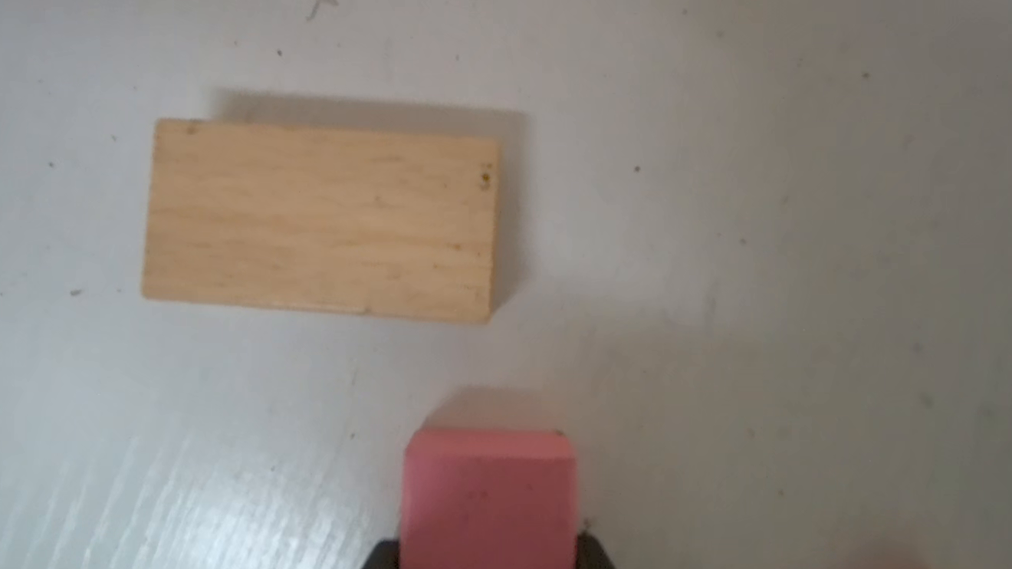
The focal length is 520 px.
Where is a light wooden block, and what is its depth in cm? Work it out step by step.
Location: (297, 218)
Edges: (149, 209), (495, 231)
Span in the image = √((495 − 149)² + (231 − 209)²) = 347 px
Actual span ≈ 6.0 cm
Distance = focal length × actual span ÷ span in the image = 520 × 6.0 ÷ 347 = 9.0 cm
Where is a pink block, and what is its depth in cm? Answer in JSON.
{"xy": [486, 484], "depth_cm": 8.4}
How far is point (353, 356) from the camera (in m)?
0.102
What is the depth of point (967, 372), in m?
0.101
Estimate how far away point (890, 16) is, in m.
0.104
